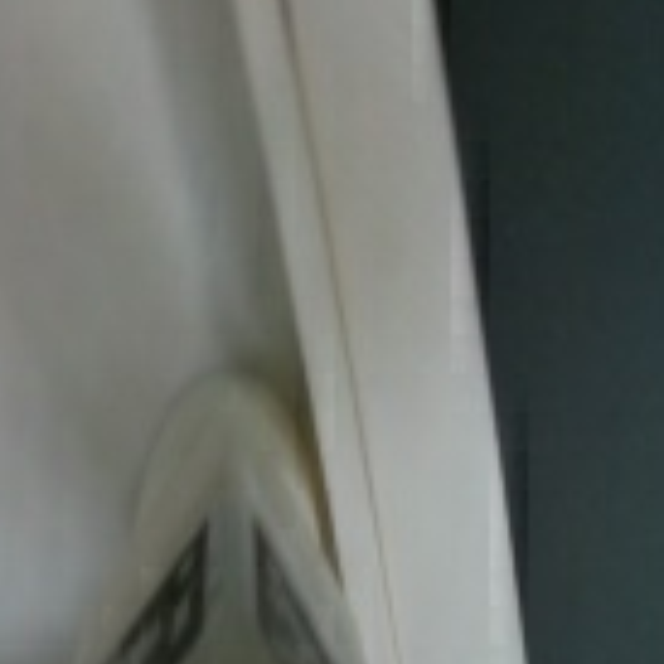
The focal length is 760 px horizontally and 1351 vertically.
Question: depth of point (94, 176)
Tell me briefly.
Answer: 13.7 cm, roughly.

Question: For this image, is point (70, 268) less than 6 cm away from the camera?
Answer: No.

Question: Taking depth into account, what's the distance between point (351, 579) and point (210, 317)? Tell me briefly.
Answer: About 3.9 cm, straight-line.

Question: Find the distance between point (210, 220) and the camera. Tell me briefly.
Answer: That's 14.0 cm.

Question: Is distance camera to point (351, 579) smaller than 10 cm?
Answer: No.

Question: Hey, which is nearer the camera, point (395, 133) or point (210, 317)? Tell me briefly.
Answer: It's point (395, 133).

